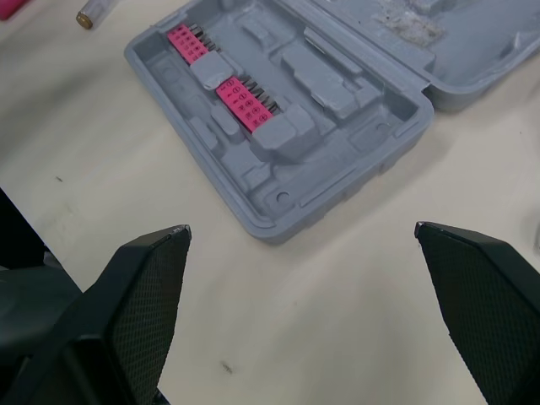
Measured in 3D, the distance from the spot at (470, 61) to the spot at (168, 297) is 219 mm.
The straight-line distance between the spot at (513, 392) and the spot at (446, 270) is 30 mm.
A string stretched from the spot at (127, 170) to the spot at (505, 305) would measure 215 mm.
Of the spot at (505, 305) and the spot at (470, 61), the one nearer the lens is the spot at (505, 305).
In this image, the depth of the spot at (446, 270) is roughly 86 mm.
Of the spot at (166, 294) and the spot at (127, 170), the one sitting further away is the spot at (127, 170).
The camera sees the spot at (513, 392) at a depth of 62 mm.
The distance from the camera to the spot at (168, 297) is 82 mm.
